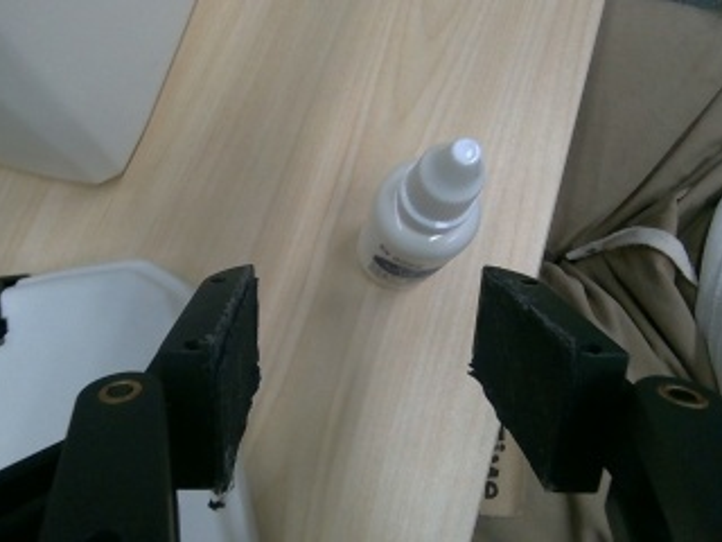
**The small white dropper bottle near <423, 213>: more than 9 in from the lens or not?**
No.

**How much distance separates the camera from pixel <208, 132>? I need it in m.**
0.190 m.

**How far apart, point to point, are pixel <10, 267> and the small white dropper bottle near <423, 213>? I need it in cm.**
15.3 cm.

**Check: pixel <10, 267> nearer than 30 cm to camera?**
Yes.

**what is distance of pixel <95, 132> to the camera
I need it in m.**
0.147 m.

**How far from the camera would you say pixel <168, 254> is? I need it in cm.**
17.9 cm.

